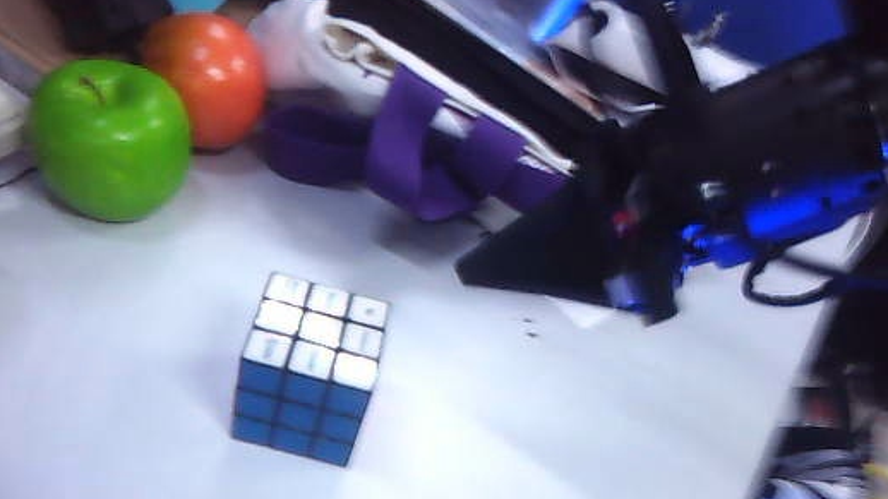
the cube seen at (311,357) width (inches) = 2
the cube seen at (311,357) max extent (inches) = 3
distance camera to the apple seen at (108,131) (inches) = 15
